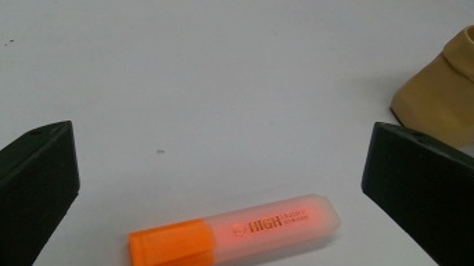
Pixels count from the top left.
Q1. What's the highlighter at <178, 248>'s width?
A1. 2.4 centimetres.

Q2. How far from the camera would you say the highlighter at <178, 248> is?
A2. 15.0 centimetres.

